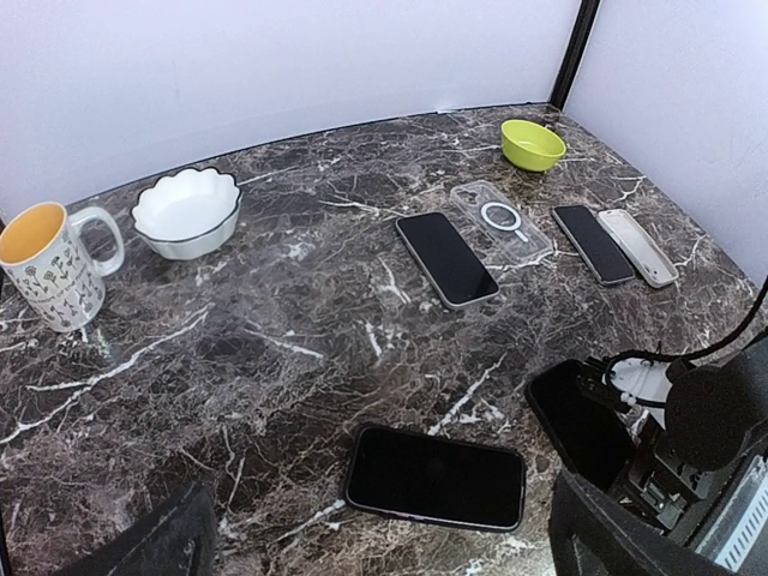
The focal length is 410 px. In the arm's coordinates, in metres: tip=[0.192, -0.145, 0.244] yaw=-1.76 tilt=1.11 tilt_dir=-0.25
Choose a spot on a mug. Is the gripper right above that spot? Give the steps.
Mug: pixel (48, 265)
Where the gripper would land: (346, 553)
Error right in the picture ~ -0.291 m
Error up in the picture ~ 0.190 m
Picture right, in the arm's axes = (cos(yaw), sin(yaw)) = (cos(-1.76), sin(-1.76)) = (-0.188, -0.982)
Picture up, in the arm's axes = (-sin(yaw), cos(yaw)) = (0.982, -0.188)
Move = error right * picture right + error up * picture up = -0.291 * (-0.188, -0.982) + 0.190 * (0.982, -0.188) = (0.241, 0.250) m
New position = tip + move = (0.192, -0.145) + (0.241, 0.250) = (0.433, 0.105) m
Length of the move = sqrt(0.241**2 + 0.250**2) = 0.347 m
Lined up (within 0.02 m)? 0.347 >= 0.02, so no
